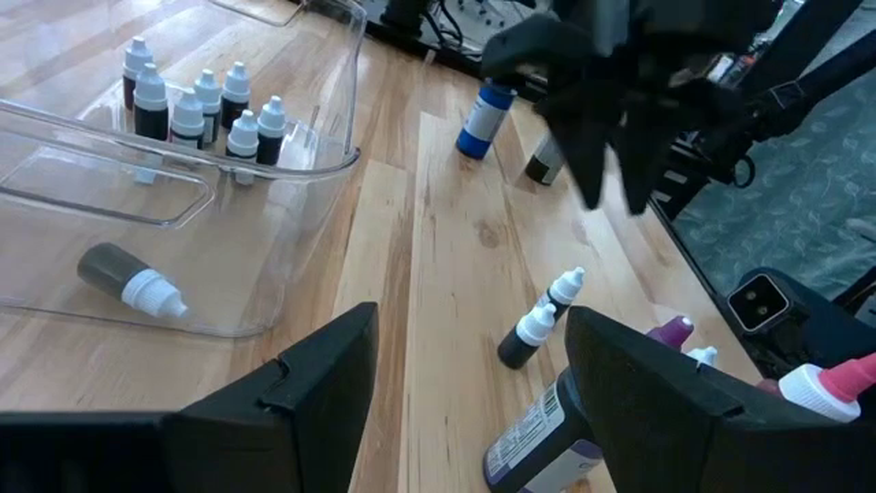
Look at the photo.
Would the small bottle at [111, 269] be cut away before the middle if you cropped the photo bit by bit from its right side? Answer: no
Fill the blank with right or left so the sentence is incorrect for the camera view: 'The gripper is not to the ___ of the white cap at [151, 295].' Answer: right
